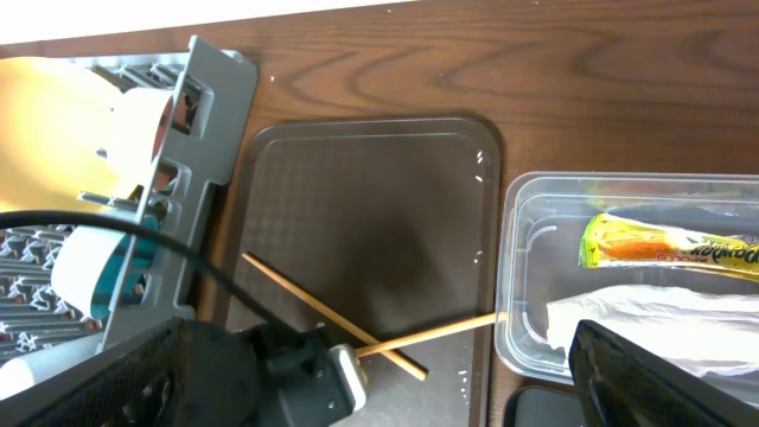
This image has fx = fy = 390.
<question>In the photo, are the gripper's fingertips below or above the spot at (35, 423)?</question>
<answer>Above.</answer>
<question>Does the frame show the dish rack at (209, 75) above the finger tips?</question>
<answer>Yes.</answer>
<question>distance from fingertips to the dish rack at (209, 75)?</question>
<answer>16.7 in.</answer>
